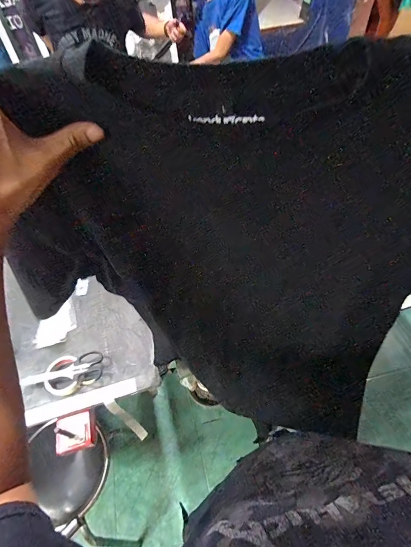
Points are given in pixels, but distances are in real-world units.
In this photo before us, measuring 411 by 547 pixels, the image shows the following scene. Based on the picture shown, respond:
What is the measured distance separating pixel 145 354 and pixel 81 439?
0.235m

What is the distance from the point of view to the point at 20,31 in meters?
1.777

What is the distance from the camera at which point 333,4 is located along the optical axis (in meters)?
2.069

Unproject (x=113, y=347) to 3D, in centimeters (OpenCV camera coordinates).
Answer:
(-24.9, 20.0, 79.2)

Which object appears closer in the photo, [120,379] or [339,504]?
[339,504]

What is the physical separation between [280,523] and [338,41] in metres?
2.919

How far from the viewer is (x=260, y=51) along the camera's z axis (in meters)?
1.708

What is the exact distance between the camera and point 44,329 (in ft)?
2.775

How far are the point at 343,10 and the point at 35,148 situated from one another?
8.920ft

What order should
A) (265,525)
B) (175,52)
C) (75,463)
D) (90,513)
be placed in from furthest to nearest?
(175,52) > (90,513) > (75,463) > (265,525)

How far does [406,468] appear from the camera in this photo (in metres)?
0.268

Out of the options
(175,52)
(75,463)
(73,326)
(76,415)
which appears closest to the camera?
(76,415)

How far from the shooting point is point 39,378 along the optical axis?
0.720m

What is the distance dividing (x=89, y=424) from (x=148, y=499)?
89.3 centimetres

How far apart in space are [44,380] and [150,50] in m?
2.145

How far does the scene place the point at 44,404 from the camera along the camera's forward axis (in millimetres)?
710

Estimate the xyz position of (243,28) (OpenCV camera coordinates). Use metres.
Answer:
(0.210, -1.348, 1.614)

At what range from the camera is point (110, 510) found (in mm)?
1276

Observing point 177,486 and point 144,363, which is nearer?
point 144,363

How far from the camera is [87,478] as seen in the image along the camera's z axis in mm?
1048

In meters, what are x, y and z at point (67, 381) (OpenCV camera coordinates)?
(-0.341, 0.267, 0.726)

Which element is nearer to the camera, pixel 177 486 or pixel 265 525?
pixel 265 525

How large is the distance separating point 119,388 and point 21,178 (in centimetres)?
61.3
